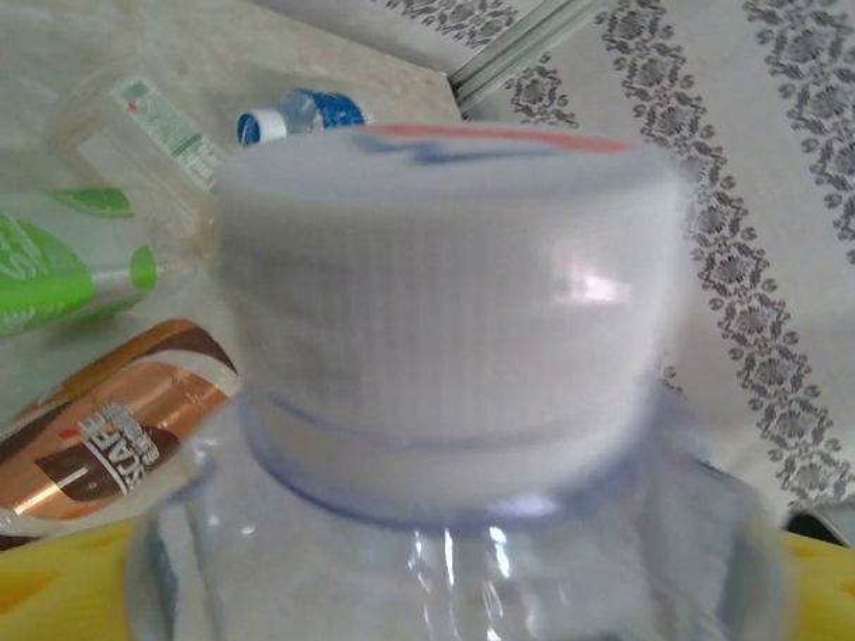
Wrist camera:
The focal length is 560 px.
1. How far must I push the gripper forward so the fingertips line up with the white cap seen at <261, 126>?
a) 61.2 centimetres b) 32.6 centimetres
b
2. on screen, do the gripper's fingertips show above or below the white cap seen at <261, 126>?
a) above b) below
b
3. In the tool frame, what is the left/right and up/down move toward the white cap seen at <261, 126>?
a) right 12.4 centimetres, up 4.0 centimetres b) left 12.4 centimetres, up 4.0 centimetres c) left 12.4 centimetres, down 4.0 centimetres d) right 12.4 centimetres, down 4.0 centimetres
b
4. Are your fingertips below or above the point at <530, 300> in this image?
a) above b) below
b
